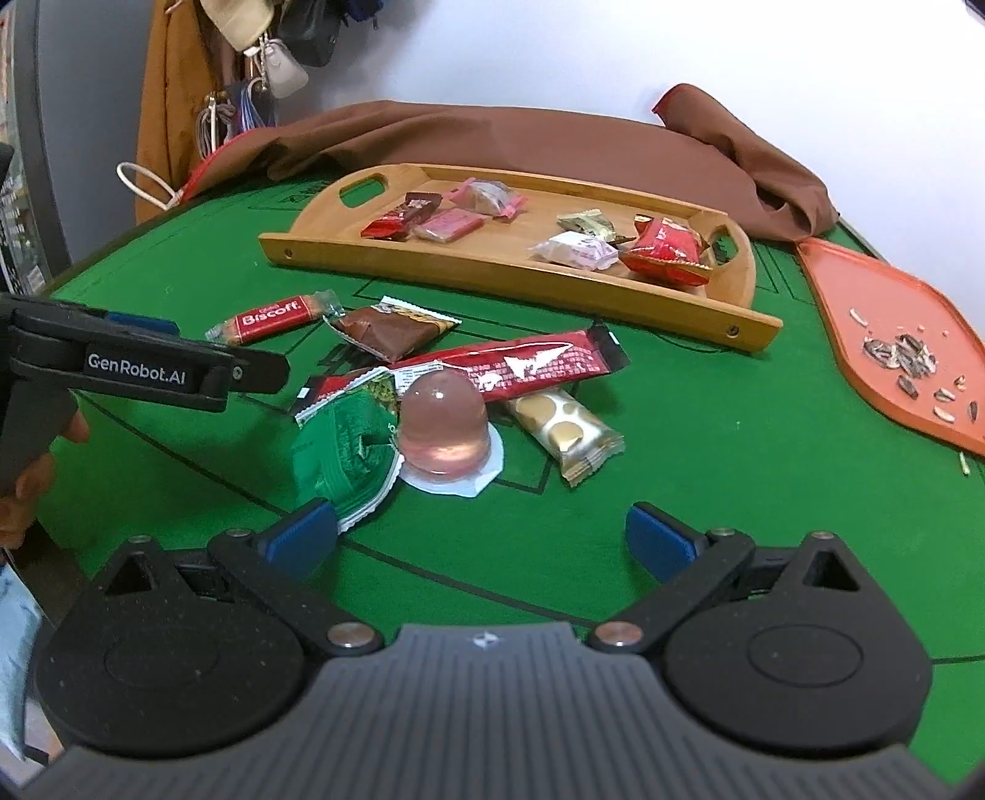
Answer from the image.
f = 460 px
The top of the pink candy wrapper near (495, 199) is 38 millimeters above the table.
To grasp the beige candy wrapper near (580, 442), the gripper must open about 25 millimeters.
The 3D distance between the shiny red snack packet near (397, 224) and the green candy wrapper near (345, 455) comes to 238 millimeters.
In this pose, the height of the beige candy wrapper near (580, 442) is 15 millimeters.
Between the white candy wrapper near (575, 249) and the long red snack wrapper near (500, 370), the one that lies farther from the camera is the white candy wrapper.
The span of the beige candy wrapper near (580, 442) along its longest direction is 41 millimeters.
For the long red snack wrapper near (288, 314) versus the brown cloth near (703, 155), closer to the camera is the long red snack wrapper.
